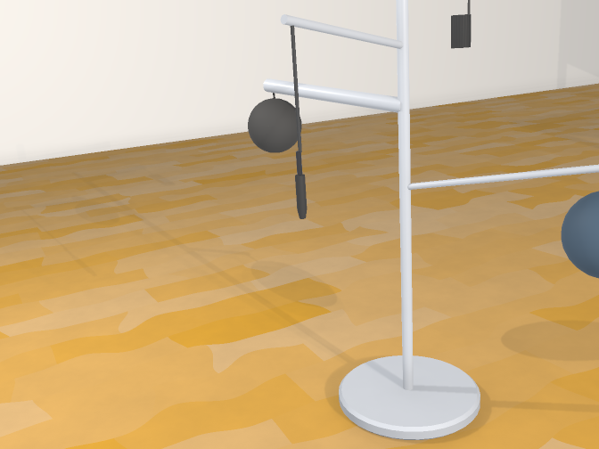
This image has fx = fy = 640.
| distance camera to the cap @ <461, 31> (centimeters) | 62.5 |
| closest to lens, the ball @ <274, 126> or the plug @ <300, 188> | plug |
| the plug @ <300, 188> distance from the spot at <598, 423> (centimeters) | 36.4 |
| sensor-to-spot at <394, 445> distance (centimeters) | 57.2 |
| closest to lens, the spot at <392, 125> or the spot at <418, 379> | spot at <418, 379> |
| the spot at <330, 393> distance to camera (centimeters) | 66.2 |
